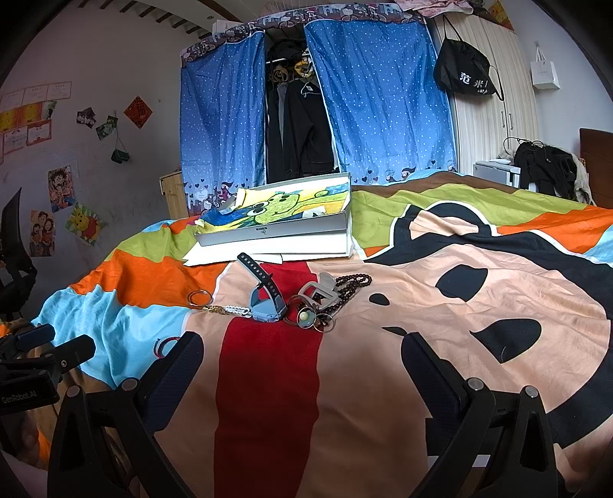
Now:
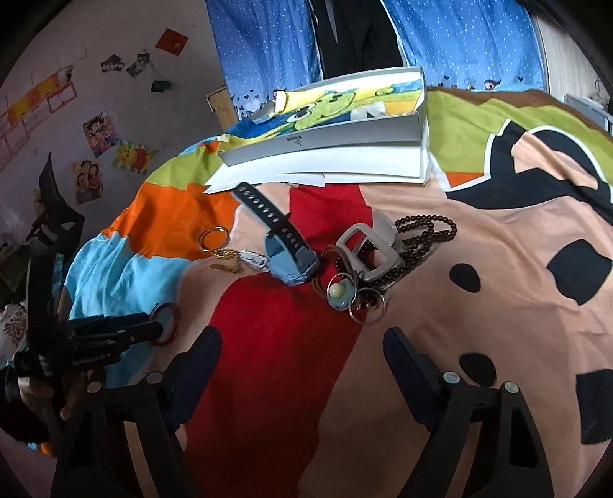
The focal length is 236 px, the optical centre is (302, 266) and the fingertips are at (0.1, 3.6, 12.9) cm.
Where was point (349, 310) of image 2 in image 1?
[313, 326]
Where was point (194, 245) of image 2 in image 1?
[185, 301]
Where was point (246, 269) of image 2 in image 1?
[235, 315]
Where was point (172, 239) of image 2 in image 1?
[165, 295]
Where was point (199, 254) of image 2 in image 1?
[192, 306]
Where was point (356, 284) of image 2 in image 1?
[315, 311]
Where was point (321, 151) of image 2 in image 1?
[280, 238]
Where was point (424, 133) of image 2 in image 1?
[348, 224]
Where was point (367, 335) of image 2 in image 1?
[326, 338]
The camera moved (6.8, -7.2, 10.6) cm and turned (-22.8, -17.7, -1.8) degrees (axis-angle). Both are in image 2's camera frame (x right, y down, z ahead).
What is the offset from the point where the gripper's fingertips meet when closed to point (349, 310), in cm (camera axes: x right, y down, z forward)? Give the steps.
Same point in image 1: (313, 326)
Lens distortion: small
Corrected for the turn = (313, 326) rotated by (22.8, 17.7, 1.8) degrees = (389, 232)
Parallax in y = 232 - 310 = -78 px
Pixels from centre = 232 - 266 = -34 px
Depth = (focal length * move down - pixels from centre * move ahead) / parallax = (236 * (-7.2) - (-34) * 10.6) / (-78) = (-1699.2 - (-360.4)) / (-78) = -1338.8 / (-78) = 17.2 cm
Right of the camera = (x - centre x) * depth / focal length = (349 - 302) * 17.2 / 236 = 3.4 cm
Down from the camera = (y - centre y) * depth / focal length = (310 - 266) * 17.2 / 236 = 3.2 cm
From the fingertips = (right, down, depth) - fingertips = (3.4, 3.2, 17.2) - (0.1, 3.6, 12.9) = (3.3, -0.4, 4.3) cm
Between the fingers? no
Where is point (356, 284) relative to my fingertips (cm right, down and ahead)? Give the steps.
Same point in image 1: (315, 311)
Lens distortion: small
Corrected for the turn = (315, 311) rotated by (22.8, 17.7, 1.8) degrees = (393, 217)
Parallax in y = 217 - 284 = -67 px
Pixels from centre = 217 - 266 = -49 px
Depth = (focal length * move down - pixels from centre * move ahead) / parallax = (236 * (-7.2) - (-49) * 10.6) / (-67) = (-1699.2 - (-519.4)) / (-67) = -1179.8 / (-67) = 17.6 cm
Right of the camera = (x - centre x) * depth / focal length = (356 - 302) * 17.6 / 236 = 4.0 cm
Down from the camera = (y - centre y) * depth / focal length = (284 - 266) * 17.6 / 236 = 1.3 cm
From the fingertips = (right, down, depth) - fingertips = (4.0, 1.3, 17.6) - (0.1, 3.6, 12.9) = (3.9, -2.3, 4.7) cm
Between the fingers? no
